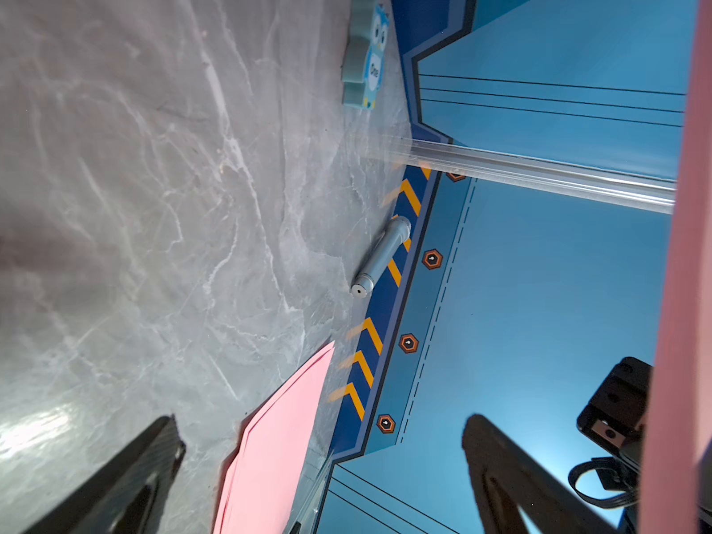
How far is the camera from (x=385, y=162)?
46.4cm

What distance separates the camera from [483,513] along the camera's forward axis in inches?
3.68

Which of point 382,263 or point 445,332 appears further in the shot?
point 445,332

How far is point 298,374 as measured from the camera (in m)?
0.339

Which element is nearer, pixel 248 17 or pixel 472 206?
pixel 248 17

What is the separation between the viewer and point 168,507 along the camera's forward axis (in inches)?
6.73

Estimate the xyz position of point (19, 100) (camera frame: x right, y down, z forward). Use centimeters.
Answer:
(-8.5, -4.0, 6.6)

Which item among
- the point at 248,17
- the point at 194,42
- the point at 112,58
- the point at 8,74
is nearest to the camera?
the point at 8,74

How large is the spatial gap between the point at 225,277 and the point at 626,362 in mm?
322

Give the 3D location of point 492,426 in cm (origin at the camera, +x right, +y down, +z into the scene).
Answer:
(4.0, 4.4, 9.4)

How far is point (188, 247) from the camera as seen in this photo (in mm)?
132

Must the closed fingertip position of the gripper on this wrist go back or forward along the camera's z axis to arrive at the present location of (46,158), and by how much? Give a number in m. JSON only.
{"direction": "back", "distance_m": 0.021}

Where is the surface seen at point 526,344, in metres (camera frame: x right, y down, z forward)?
(0.357, 0.155, 0.686)

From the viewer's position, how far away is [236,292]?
17.8 cm

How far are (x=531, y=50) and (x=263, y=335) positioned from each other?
0.412 metres

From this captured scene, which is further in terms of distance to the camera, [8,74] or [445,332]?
[445,332]

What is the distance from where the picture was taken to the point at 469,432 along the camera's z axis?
0.102m

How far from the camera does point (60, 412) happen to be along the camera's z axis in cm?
9.6

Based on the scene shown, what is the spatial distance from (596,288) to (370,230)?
49.6 cm

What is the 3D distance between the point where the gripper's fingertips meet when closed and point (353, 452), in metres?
0.785

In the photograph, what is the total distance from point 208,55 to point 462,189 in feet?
2.217

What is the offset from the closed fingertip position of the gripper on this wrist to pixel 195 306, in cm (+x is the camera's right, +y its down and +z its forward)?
(-7.3, -3.0, 5.2)

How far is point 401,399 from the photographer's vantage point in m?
0.746

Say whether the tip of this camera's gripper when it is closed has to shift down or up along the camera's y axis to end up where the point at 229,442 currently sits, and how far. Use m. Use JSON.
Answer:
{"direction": "down", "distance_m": 0.078}

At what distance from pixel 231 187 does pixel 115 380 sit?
9.6 centimetres

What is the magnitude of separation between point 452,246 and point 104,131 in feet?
2.300

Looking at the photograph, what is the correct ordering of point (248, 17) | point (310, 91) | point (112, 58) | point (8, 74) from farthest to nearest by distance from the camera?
point (310, 91)
point (248, 17)
point (112, 58)
point (8, 74)
